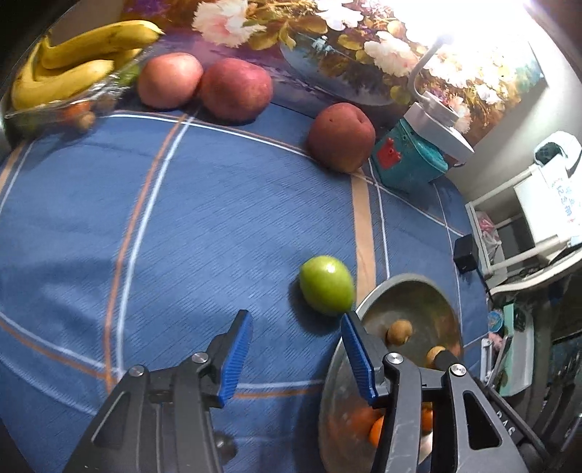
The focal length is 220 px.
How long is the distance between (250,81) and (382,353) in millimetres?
239

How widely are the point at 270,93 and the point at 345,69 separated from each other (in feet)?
0.358

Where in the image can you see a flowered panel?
(327, 43)

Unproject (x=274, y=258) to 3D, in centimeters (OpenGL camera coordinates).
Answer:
(-1.6, -0.2, -17.7)

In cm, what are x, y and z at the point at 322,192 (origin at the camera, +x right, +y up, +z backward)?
(2.9, 6.6, -22.3)

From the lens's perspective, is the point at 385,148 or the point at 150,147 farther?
the point at 385,148

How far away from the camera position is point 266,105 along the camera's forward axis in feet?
0.648

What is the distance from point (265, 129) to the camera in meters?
0.218

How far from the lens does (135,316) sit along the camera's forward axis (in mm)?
119

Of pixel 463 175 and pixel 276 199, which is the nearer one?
pixel 276 199

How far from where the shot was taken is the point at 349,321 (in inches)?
4.32

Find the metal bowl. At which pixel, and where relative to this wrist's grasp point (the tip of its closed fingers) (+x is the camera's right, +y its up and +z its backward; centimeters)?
(400, 287), offset (10.3, 0.4, -6.7)

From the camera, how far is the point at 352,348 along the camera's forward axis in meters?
0.098

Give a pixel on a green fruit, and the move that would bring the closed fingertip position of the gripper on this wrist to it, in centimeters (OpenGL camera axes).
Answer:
[327, 285], offset (2.4, 1.4, -2.8)

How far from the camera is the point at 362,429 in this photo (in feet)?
0.534

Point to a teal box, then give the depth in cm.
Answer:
(407,160), 24.1 cm

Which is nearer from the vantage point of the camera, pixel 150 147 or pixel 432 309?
pixel 150 147

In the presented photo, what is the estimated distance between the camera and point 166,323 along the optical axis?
128 mm

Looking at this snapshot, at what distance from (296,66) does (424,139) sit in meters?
0.184

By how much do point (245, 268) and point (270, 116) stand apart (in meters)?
0.191

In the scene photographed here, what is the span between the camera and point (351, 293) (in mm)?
167
